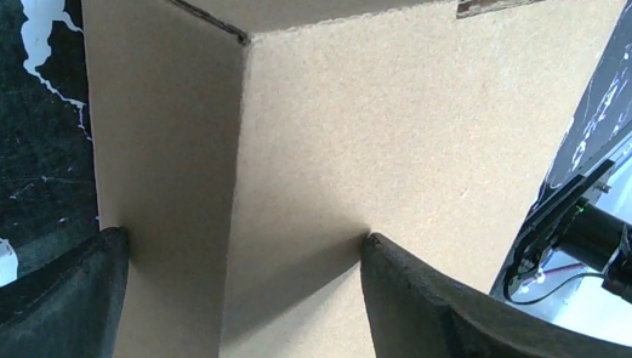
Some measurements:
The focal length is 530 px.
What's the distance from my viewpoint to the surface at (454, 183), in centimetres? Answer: The depth is 17.2 centimetres.
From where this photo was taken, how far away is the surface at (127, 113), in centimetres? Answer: 11.8 centimetres, roughly.
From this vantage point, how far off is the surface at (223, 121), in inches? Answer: Looks like 3.7 inches.
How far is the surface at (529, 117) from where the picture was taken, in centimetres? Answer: The surface at (529, 117) sits about 18.8 centimetres away.
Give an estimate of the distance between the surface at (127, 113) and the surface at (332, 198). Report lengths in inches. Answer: Best guess: 2.0 inches.
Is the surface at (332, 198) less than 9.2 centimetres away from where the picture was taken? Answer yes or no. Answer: No
